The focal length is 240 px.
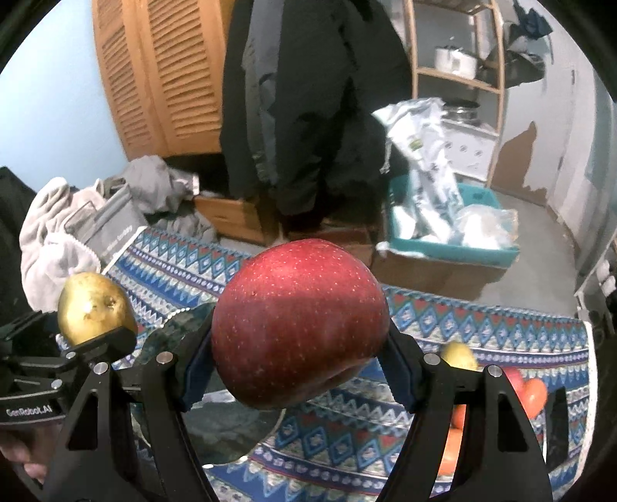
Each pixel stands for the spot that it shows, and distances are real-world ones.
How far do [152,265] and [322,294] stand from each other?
531 millimetres

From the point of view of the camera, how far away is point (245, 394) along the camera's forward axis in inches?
2.69

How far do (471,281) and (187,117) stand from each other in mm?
1010

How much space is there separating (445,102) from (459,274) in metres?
0.60

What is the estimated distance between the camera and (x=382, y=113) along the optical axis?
0.41 m

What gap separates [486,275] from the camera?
46.0 centimetres

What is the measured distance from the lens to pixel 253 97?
487mm

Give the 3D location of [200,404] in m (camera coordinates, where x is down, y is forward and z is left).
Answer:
(0.218, 0.265, 0.138)

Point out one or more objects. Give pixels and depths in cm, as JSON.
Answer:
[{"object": "plate", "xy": [231, 424], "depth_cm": 24.3}, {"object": "teal bin", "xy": [451, 247], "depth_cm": 43.9}, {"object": "red apple", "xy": [301, 321], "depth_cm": 6.5}]

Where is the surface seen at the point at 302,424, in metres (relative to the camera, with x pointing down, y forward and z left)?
(0.202, 0.221, -0.004)

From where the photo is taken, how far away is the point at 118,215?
50.2 cm

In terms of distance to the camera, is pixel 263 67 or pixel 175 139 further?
pixel 175 139

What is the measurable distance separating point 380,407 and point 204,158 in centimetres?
109.8

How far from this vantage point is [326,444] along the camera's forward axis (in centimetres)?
20.7

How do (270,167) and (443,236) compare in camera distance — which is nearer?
(443,236)

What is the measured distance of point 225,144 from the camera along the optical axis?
2.024ft

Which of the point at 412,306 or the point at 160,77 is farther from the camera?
the point at 160,77

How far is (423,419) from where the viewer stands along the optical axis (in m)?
0.04
